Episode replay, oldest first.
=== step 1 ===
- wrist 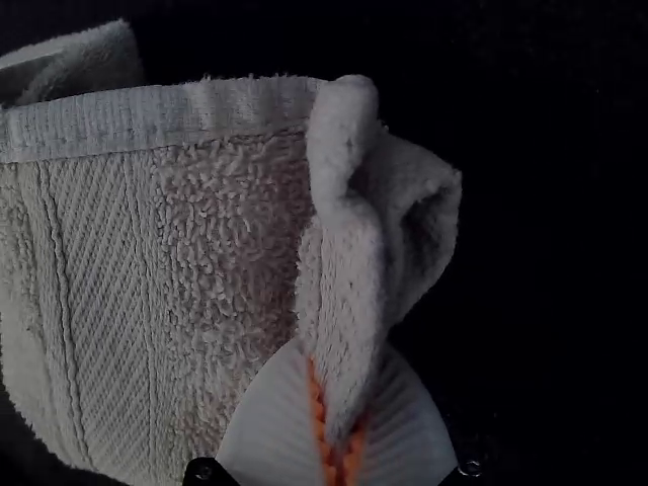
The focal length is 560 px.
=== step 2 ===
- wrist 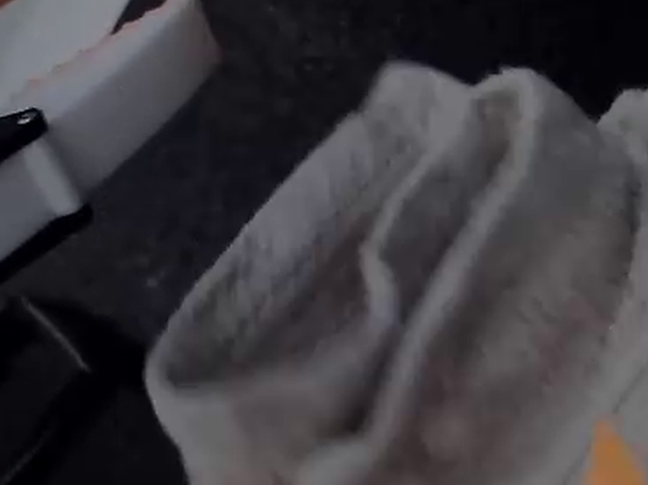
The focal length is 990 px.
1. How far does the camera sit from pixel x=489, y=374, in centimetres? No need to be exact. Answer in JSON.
{"answer_cm": 16}
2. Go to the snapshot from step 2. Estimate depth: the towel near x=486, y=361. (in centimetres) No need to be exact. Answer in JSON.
{"answer_cm": 16}
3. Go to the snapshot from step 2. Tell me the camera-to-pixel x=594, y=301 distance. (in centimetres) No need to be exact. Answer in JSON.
{"answer_cm": 15}
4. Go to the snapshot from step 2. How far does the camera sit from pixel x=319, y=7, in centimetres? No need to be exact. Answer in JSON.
{"answer_cm": 30}
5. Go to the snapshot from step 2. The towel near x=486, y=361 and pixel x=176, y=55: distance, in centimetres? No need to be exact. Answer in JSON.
{"answer_cm": 7}
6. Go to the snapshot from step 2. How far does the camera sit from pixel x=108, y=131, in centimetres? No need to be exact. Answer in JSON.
{"answer_cm": 15}
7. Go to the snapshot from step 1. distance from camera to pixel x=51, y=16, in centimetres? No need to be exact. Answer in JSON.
{"answer_cm": 19}
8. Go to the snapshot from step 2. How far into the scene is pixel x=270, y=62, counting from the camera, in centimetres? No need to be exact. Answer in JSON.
{"answer_cm": 32}
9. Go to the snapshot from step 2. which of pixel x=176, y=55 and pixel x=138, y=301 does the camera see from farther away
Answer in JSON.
{"answer": "pixel x=138, y=301"}
